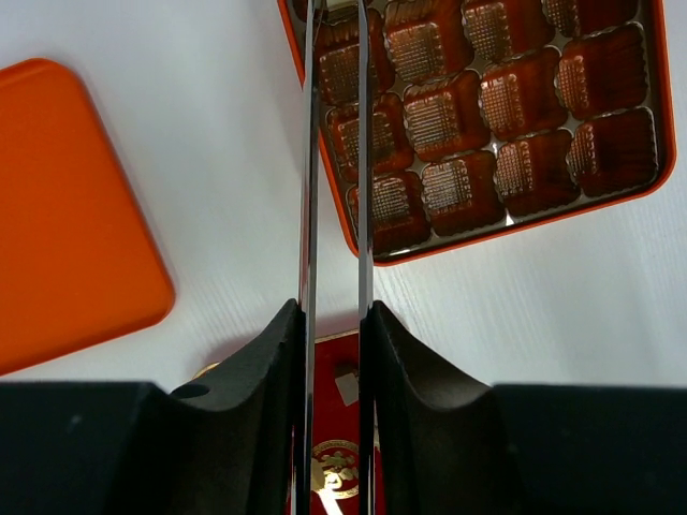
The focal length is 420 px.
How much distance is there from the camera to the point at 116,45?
0.865ft

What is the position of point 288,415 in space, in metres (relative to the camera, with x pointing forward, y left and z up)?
(0.098, 0.013, -0.036)

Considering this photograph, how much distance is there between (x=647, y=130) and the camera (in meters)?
0.228

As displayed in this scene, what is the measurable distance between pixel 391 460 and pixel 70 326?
304 mm

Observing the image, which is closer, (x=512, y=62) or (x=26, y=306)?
(x=512, y=62)

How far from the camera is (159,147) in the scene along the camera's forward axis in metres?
0.278

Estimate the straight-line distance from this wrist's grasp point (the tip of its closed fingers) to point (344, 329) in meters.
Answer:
0.159

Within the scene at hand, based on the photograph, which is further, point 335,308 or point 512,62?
point 335,308

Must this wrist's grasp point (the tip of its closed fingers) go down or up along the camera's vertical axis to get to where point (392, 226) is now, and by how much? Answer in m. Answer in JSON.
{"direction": "up", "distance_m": 0.040}

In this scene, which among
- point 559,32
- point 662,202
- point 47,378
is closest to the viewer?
point 559,32

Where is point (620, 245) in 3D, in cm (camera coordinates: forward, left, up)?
(29.0, -19.2, 1.0)

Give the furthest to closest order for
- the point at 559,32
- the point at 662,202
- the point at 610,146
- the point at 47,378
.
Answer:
the point at 47,378, the point at 662,202, the point at 610,146, the point at 559,32

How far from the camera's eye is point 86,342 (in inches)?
12.14

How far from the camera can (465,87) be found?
0.240m

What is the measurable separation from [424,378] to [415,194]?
0.202 meters

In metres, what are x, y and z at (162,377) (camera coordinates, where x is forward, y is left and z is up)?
(0.317, 0.138, -0.089)

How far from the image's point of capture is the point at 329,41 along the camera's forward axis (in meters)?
0.243

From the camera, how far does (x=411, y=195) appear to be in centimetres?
27.2

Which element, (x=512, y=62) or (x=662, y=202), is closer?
(x=512, y=62)

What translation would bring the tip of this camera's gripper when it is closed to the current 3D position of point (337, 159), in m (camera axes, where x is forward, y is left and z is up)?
(0.083, 0.001, 0.074)

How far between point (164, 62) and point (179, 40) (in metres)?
0.017

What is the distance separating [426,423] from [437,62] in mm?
234

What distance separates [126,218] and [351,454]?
0.241 m

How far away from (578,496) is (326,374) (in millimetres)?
291

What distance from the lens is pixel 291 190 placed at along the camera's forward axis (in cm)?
28.4

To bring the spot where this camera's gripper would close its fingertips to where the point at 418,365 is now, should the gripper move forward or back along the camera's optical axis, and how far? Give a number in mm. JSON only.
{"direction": "back", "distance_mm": 59}

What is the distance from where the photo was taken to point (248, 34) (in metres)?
0.262
